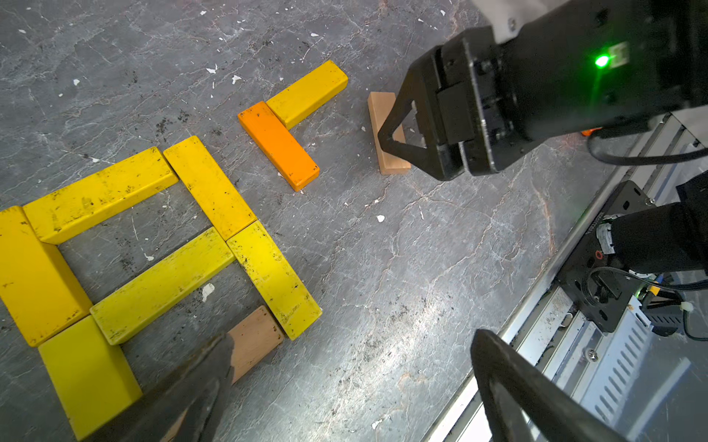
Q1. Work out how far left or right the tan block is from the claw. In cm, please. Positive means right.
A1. -7.1

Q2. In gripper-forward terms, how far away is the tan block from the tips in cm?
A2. 5.9

